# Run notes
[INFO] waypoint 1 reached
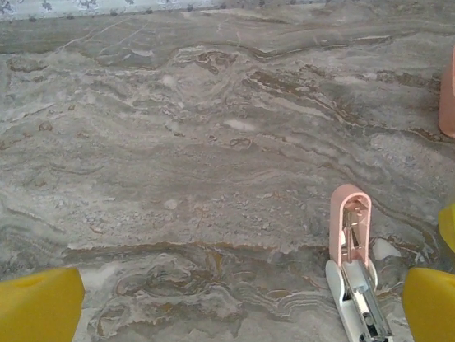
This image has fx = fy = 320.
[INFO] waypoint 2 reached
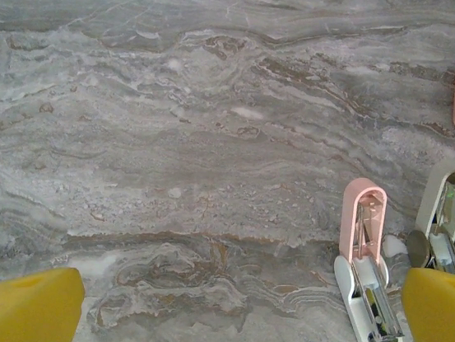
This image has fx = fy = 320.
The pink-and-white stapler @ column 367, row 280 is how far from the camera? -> 8.3 inches.
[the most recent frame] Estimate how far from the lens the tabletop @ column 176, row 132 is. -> 12.2 inches.
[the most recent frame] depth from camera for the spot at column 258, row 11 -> 17.5 inches.
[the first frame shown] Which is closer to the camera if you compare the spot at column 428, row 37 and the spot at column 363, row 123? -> The spot at column 363, row 123.
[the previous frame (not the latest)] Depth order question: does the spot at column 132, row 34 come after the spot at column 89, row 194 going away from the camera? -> Yes.
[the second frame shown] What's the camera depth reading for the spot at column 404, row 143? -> 12.2 inches.
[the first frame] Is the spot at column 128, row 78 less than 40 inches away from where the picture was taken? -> Yes.
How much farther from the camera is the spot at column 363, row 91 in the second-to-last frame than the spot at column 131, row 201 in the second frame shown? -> 4.3 inches.
